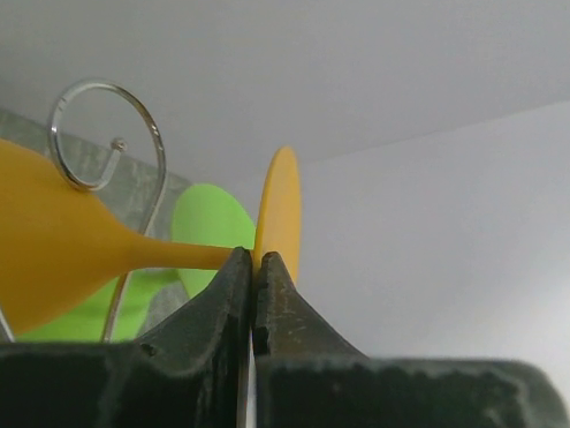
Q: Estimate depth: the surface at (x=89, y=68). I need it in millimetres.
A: approx. 494 mm
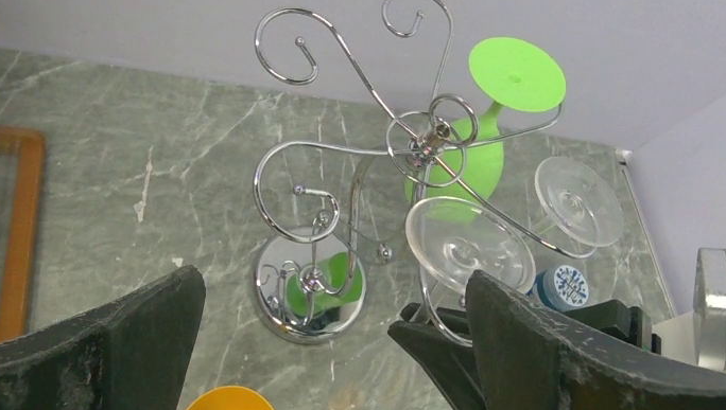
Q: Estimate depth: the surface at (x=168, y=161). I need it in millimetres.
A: approx. 572 mm
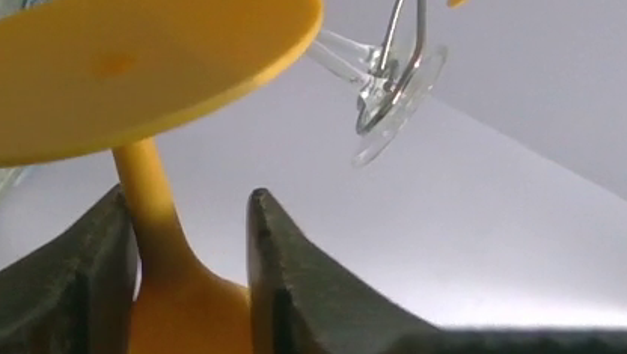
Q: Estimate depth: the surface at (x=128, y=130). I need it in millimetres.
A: approx. 92 mm
